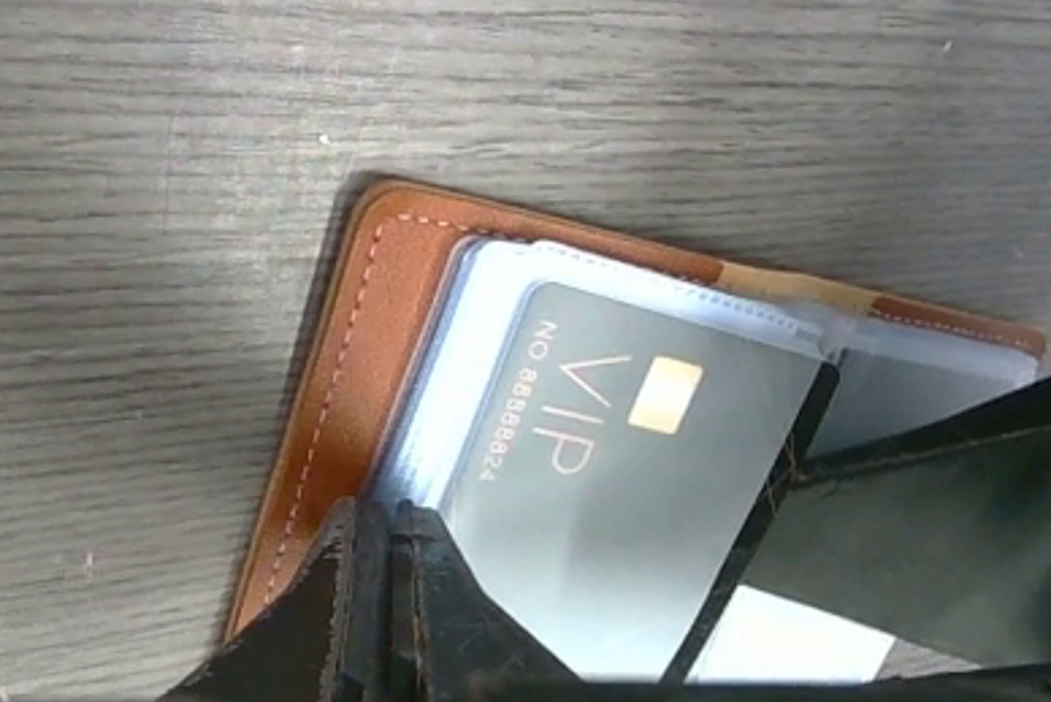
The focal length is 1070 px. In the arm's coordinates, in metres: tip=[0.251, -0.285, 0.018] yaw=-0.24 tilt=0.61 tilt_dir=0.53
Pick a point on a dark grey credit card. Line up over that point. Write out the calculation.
Dark grey credit card: at (632, 432)
Going straight down, the gripper lands at: (364, 502)
Gap right in the image ~ 0.038 m
Gap up in the image ~ 0.007 m
Image right, in the arm's axes = (cos(yaw), sin(yaw)) = (cos(-0.24), sin(-0.24)) = (0.971, -0.238)
Image up, in the arm's axes = (-sin(yaw), cos(yaw)) = (0.238, 0.971)
Move = gap right * image right + gap up * image up = 0.038 * (0.971, -0.238) + 0.007 * (0.238, 0.971) = (0.039, -0.002) m
Goal = tip + move = (0.251, -0.285) + (0.039, -0.002) = (0.290, -0.287) m
Distance to move = sqrt(0.039**2 + (-0.002)**2) = 0.039 m
Lined up to begin with (within 0.02 m)? 0.039 >= 0.02, so no
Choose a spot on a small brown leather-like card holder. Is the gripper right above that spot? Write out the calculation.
Small brown leather-like card holder: at (410, 226)
Going straight down, the gripper lands at: (364, 502)
Gap right in the image ~ 0.004 m
Gap up in the image ~ 0.041 m
Image right, in the arm's axes = (cos(yaw), sin(yaw)) = (cos(-0.24), sin(-0.24)) = (0.971, -0.238)
Image up, in the arm's axes = (-sin(yaw), cos(yaw)) = (0.238, 0.971)
Move = gap right * image right + gap up * image up = 0.004 * (0.971, -0.238) + 0.041 * (0.238, 0.971) = (0.014, 0.039) m
Goal = tip + move = (0.251, -0.285) + (0.014, 0.039) = (0.265, -0.246) m
Distance to move = sqrt(0.014**2 + 0.039**2) = 0.041 m
Lined up (within 0.02 m)? 0.041 >= 0.02, so no
